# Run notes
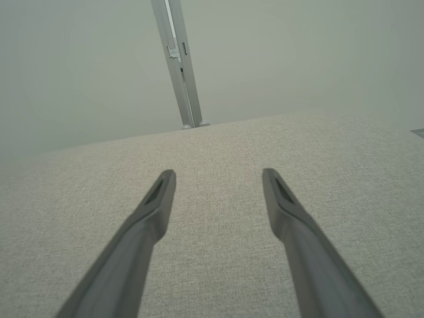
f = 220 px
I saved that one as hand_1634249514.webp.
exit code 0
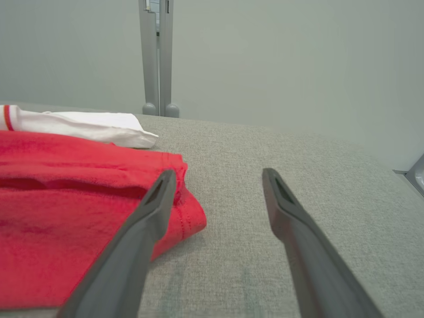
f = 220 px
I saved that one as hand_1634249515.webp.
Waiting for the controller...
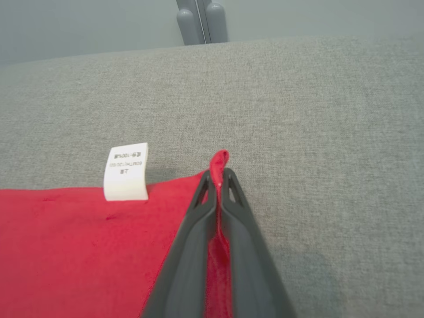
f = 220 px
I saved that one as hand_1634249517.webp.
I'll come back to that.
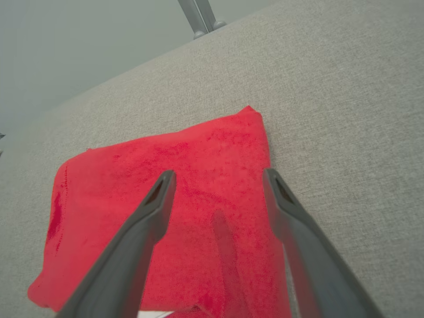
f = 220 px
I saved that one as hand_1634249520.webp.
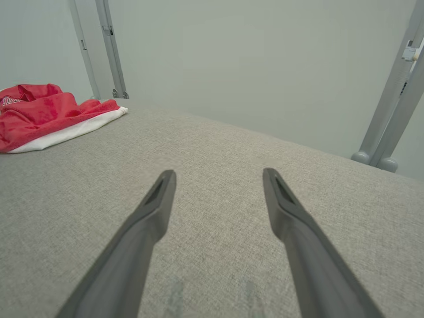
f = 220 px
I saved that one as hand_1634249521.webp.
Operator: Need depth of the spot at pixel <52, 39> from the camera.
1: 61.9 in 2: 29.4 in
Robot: 2: 29.4 in
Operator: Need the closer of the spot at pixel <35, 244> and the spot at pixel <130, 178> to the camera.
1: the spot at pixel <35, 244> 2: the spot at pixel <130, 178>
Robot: 1: the spot at pixel <35, 244>
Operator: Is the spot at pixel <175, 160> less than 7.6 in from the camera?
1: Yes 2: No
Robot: 2: No
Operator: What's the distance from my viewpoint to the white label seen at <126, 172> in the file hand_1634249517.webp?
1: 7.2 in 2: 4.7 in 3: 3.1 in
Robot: 2: 4.7 in
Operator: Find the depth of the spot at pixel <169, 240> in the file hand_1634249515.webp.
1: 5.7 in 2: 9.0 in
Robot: 1: 5.7 in
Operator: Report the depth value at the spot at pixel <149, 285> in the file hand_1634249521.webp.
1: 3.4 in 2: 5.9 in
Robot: 2: 5.9 in
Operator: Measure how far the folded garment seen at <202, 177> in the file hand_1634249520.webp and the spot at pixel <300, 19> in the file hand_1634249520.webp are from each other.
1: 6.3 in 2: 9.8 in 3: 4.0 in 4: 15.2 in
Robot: 2: 9.8 in
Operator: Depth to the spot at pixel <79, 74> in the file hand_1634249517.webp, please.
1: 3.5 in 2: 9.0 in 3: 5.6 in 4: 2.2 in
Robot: 2: 9.0 in
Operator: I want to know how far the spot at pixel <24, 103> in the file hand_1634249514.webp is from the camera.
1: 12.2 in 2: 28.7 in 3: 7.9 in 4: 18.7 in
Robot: 2: 28.7 in
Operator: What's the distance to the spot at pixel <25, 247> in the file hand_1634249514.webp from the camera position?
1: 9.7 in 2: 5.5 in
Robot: 1: 9.7 in
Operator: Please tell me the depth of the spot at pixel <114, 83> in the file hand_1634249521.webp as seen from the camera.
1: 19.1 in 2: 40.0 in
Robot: 2: 40.0 in
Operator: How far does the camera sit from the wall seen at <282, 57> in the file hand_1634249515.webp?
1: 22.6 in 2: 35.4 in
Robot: 1: 22.6 in
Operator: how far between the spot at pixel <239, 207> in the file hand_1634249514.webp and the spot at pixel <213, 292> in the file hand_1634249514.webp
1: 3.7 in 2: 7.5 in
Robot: 1: 3.7 in
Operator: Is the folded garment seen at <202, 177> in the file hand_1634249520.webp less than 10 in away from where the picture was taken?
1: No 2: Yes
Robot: 2: Yes
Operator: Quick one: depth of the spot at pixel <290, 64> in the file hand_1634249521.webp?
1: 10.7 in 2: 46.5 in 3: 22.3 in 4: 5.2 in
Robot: 3: 22.3 in
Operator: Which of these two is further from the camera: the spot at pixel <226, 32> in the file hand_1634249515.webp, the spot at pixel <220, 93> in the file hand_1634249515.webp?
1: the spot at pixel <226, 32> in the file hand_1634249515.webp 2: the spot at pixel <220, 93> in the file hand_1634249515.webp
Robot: 2: the spot at pixel <220, 93> in the file hand_1634249515.webp
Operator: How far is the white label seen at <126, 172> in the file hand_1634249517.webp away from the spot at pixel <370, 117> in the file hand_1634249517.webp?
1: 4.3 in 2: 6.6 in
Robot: 2: 6.6 in
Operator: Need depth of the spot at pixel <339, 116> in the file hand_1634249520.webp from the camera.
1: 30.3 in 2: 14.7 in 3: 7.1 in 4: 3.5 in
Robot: 3: 7.1 in
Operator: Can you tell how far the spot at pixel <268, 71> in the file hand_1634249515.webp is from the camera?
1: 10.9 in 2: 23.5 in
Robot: 2: 23.5 in
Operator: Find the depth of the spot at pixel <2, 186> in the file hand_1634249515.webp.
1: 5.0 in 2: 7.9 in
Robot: 1: 5.0 in
